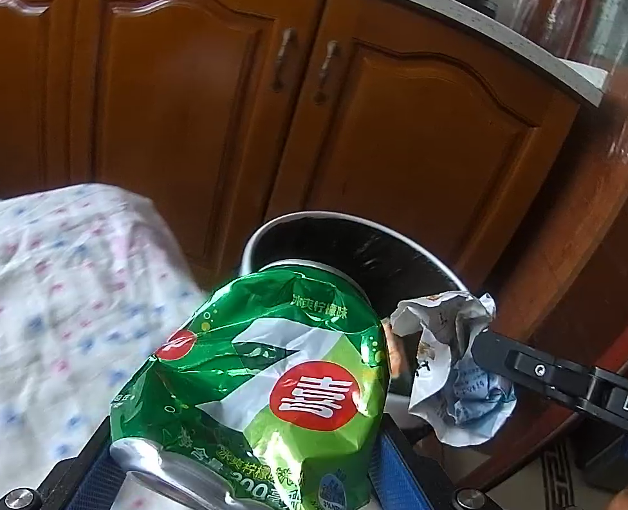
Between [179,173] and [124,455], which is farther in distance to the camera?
[179,173]

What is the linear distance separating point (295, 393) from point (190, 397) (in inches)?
1.13

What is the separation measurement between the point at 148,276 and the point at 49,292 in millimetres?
70

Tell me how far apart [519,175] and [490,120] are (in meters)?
0.11

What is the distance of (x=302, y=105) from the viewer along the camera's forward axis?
0.64 m

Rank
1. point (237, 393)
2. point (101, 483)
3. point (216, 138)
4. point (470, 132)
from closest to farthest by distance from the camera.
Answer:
point (101, 483) < point (237, 393) < point (470, 132) < point (216, 138)

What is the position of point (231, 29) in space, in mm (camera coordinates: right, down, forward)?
(-116, -381, 575)

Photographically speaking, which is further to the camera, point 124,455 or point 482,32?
point 482,32

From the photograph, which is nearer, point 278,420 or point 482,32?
point 278,420

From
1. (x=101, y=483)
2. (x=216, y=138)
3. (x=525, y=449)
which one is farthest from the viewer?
(x=216, y=138)

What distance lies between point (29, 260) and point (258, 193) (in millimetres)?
526

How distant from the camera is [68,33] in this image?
583mm

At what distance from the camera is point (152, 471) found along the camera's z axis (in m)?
0.07

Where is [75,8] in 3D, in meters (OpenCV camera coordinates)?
(-0.417, -0.503, 0.555)

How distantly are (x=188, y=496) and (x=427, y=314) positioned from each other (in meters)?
0.13

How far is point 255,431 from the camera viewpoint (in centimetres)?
9.1

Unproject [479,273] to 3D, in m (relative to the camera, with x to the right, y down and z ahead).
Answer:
(0.332, 0.026, 0.749)

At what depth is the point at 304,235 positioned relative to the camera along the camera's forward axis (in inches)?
13.85

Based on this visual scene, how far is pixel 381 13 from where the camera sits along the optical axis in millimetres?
534

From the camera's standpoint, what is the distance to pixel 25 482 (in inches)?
4.86

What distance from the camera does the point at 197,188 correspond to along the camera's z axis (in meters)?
0.75

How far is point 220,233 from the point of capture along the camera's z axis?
0.80 meters

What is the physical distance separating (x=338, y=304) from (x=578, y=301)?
645mm
